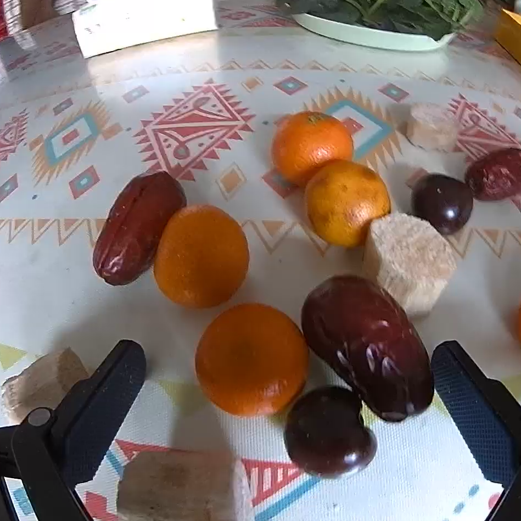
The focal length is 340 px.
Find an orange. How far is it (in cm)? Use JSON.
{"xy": [252, 354], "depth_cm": 8.8}
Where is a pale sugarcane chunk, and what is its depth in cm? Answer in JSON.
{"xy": [407, 257], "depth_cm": 10.7}
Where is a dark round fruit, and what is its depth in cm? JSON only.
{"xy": [328, 441], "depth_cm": 7.9}
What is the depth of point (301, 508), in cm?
8.4
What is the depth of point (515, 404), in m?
0.063
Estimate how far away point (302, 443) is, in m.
0.081
